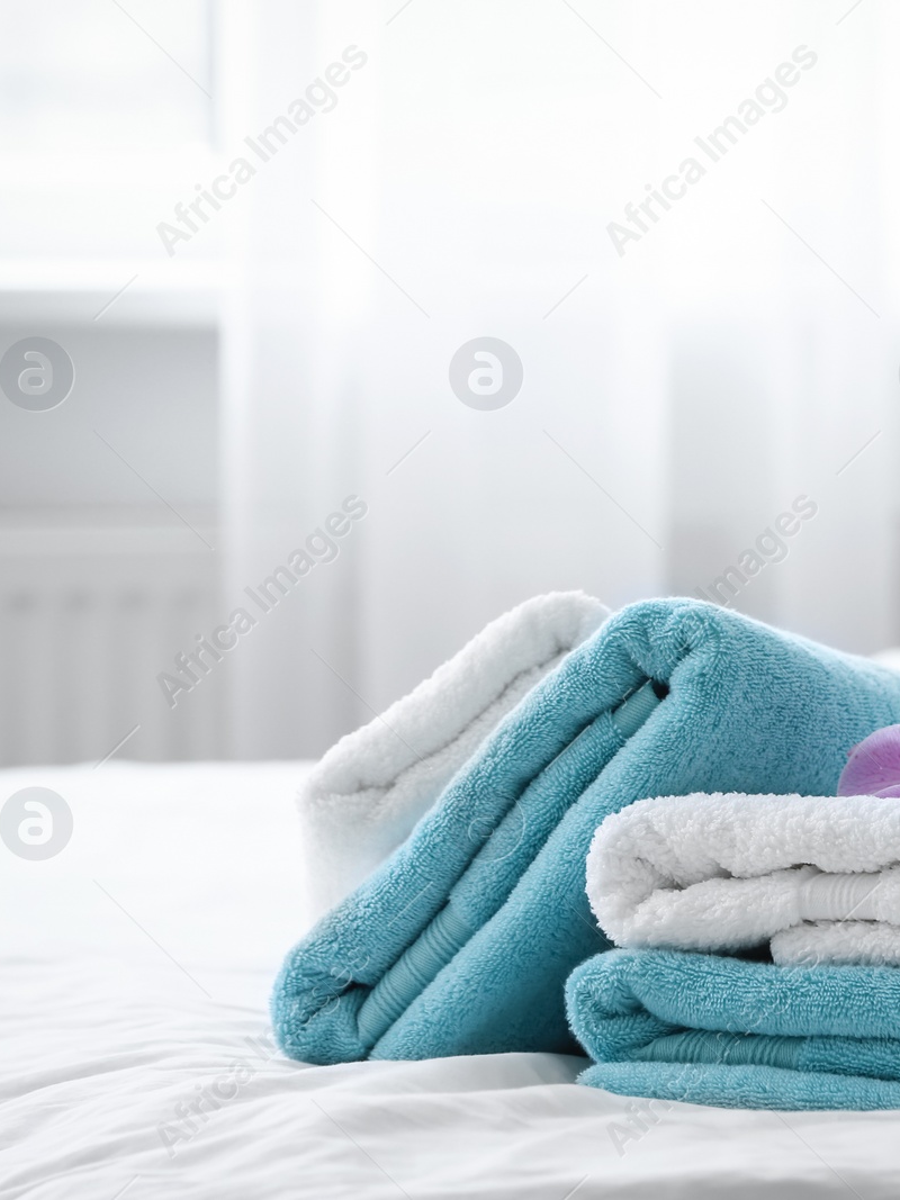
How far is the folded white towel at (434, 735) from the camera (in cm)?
155.4
